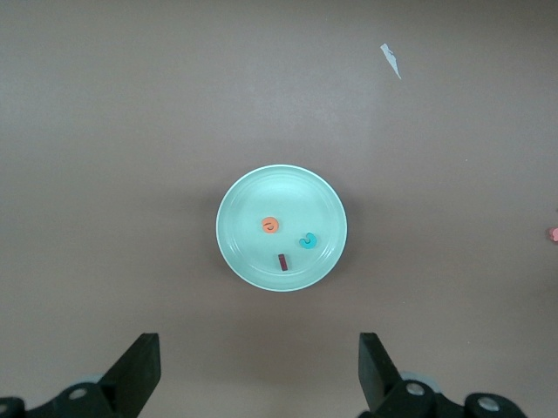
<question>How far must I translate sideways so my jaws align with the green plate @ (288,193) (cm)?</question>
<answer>Right 2.0cm</answer>
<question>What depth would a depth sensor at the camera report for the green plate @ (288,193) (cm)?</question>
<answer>52.0cm</answer>
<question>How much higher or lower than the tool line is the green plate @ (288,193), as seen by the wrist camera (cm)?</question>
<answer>Up 6.0cm</answer>
